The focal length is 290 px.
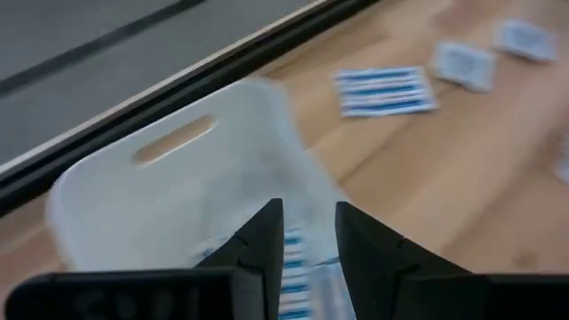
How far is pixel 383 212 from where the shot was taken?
234 mm

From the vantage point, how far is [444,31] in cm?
31.8

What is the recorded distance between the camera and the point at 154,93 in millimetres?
246

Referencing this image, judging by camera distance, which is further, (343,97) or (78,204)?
(343,97)

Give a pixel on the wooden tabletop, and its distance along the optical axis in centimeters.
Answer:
(462, 178), 25.0 centimeters

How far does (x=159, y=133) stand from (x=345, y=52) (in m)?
0.211

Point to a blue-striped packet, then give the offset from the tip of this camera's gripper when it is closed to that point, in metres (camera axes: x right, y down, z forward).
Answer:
(293, 266), offset (-0.005, 0.056, 0.099)

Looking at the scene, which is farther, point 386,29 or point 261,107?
point 386,29

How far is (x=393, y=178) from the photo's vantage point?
0.807ft

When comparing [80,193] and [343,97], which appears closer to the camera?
[80,193]

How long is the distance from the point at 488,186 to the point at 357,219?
8.74 inches

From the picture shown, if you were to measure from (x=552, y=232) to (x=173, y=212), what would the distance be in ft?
1.005

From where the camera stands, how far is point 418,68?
294 mm

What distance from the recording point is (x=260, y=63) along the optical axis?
0.923ft

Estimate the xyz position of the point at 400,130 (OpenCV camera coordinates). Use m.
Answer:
(0.105, -0.030, 0.265)

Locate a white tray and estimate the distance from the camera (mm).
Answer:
(169, 192), 218 mm

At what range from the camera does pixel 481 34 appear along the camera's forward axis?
320mm

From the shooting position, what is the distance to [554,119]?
28.0cm

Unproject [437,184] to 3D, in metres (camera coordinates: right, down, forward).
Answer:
(0.129, 0.019, 0.246)
